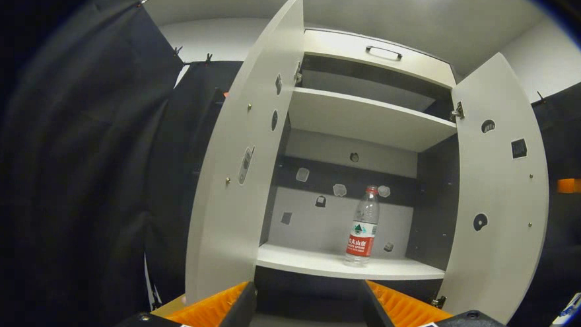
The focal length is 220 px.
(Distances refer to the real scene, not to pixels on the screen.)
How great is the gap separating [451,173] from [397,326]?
0.593 metres

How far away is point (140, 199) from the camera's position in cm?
73.3

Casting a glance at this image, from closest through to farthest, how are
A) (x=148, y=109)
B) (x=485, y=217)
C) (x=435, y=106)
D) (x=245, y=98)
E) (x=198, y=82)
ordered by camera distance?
(x=245, y=98)
(x=485, y=217)
(x=435, y=106)
(x=148, y=109)
(x=198, y=82)

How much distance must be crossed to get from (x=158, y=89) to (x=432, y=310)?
3.928 ft

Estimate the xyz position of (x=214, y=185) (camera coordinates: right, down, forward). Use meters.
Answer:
(-0.070, 0.021, 0.183)

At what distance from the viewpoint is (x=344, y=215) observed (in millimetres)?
707

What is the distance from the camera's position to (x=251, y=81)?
23.0 cm

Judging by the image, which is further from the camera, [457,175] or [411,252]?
[411,252]

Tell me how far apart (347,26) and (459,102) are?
132.6 centimetres

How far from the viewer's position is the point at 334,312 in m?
0.508

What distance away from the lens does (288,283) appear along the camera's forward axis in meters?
0.641

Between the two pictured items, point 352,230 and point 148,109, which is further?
point 148,109

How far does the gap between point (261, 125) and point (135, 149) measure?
74.6 centimetres

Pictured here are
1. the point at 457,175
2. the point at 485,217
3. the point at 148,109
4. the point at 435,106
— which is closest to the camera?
the point at 485,217

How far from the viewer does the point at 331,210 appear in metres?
0.715

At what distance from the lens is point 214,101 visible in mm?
1000

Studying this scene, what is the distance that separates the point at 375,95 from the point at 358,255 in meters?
0.590

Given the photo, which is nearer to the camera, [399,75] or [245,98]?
[245,98]

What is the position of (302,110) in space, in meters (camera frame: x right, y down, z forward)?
(0.033, -0.186, 0.634)

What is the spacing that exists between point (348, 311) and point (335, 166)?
59.5 centimetres

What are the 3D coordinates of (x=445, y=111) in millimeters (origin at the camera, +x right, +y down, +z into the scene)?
(489, -206, 525)

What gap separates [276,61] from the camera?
308mm

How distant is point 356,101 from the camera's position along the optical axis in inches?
20.20
